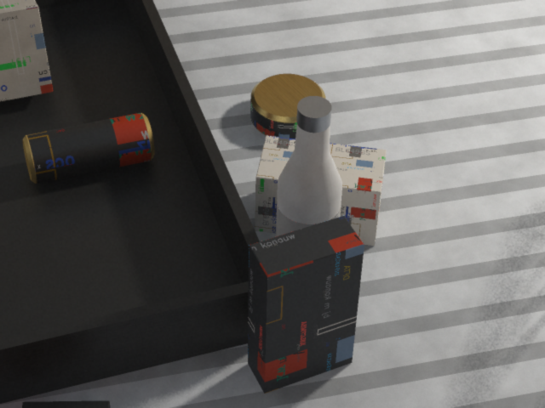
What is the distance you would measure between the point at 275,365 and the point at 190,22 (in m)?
0.578

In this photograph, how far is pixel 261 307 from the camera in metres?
1.066

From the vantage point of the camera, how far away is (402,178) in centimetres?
135.0

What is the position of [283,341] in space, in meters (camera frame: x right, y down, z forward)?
(0.009, 0.122, 1.095)

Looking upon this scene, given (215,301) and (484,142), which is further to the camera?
(484,142)

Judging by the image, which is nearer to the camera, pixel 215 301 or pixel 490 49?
pixel 215 301

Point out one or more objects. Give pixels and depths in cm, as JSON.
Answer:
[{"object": "box", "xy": [303, 303], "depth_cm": 107.0}]

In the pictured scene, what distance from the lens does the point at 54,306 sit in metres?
1.205

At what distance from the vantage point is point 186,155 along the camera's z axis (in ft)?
4.473

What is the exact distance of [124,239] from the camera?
127.1cm

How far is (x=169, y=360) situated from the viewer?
116.1cm

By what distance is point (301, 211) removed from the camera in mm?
1125

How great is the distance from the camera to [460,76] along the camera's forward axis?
4.851ft

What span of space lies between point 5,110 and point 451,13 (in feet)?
1.878

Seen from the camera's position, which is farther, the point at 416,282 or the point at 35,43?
the point at 35,43

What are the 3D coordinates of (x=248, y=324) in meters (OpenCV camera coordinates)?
(-0.022, 0.110, 1.122)

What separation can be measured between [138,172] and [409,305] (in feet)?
1.101

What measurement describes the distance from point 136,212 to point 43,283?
5.19 inches
